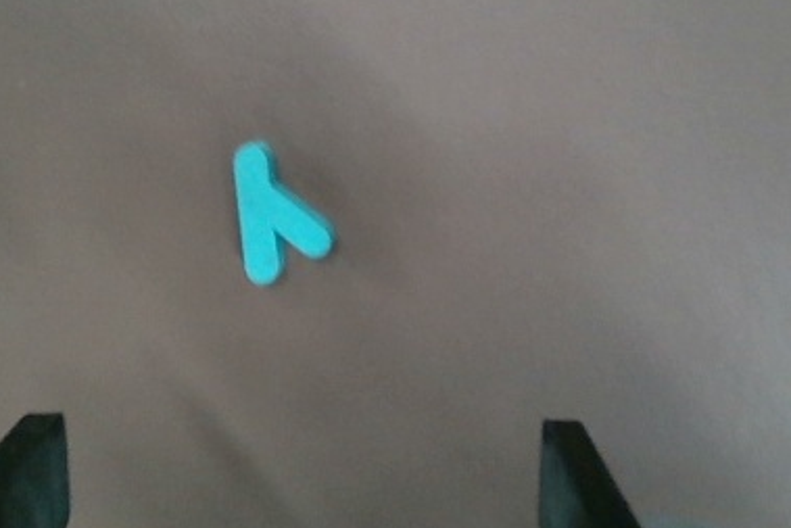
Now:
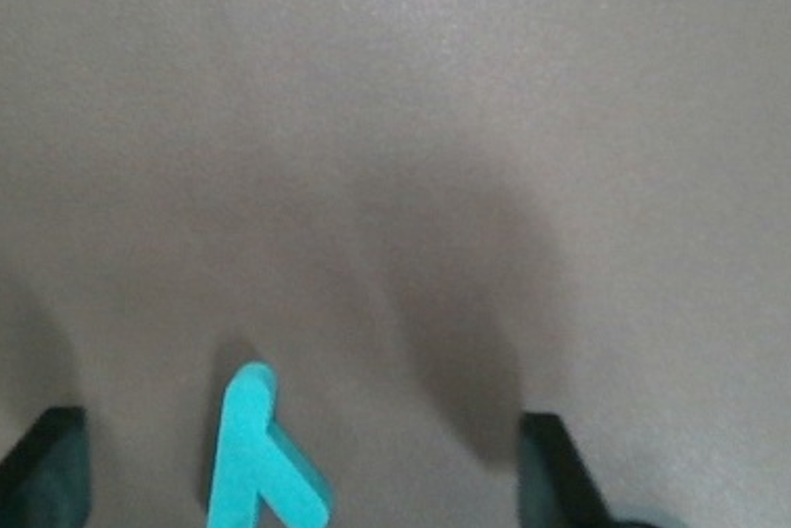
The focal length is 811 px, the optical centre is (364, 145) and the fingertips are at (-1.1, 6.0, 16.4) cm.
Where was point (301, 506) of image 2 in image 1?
[307, 233]
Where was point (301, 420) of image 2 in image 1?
[298, 174]
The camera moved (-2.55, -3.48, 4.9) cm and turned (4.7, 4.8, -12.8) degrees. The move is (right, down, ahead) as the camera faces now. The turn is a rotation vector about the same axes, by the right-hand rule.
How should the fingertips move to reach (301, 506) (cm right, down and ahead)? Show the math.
In image 1: (307, 233)
Lens distortion: small
Without the rotation = (307, 233) rotated by (-4.7, -4.8, 12.8) degrees = (212, 279)
Shift in y = 279 − 506 = -227 px
Pixels from centre = 279 − 145 = 134 px
Depth = (focal length × move down − pixels from centre × move ahead) ÷ shift = (811 × (-3.48) − 134 × 4.9) ÷ (-227) = (-2822.28 − 656.6) ÷ (-227) = -3478.88 ÷ (-227) = 15.3 cm
Right of the camera = (x − centre x) × depth ÷ focal length = (301 − 364) × 15.3 ÷ 811 = -1.2 cm
Down from the camera = (y − centre y) × depth ÷ focal length = (506 − 145) × 15.3 ÷ 811 = 6.8 cm
Offset = (right, down, depth) − fingertips = (-1.2, 6.8, 15.3) − (-1.1, 6.0, 16.4) = (-0.1, 0.8, -1.1) cm
Between the fingers? yes
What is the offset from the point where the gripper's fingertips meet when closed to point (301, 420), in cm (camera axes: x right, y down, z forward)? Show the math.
In image 1: (298, 174)
Lens distortion: small
Without the rotation = (298, 174) rotated by (-4.7, -4.8, 12.8) degrees = (217, 218)
Shift in y = 218 − 420 = -202 px
Pixels from centre = 218 − 145 = 73 px
Depth = (focal length × move down − pixels from centre × move ahead) ÷ shift = (811 × (-3.48) − 73 × 4.9) ÷ (-202) = (-2822.28 − 357.7) ÷ (-202) = -3179.98 ÷ (-202) = 15.7 cm
Right of the camera = (x − centre x) × depth ÷ focal length = (301 − 364) × 15.7 ÷ 811 = -1.2 cm
Down from the camera = (y − centre y) × depth ÷ focal length = (420 − 145) × 15.7 ÷ 811 = 5.3 cm
Offset = (right, down, depth) − fingertips = (-1.2, 5.3, 15.7) − (-1.1, 6.0, 16.4) = (-0.1, -0.7, -0.7) cm
Between the fingers? yes
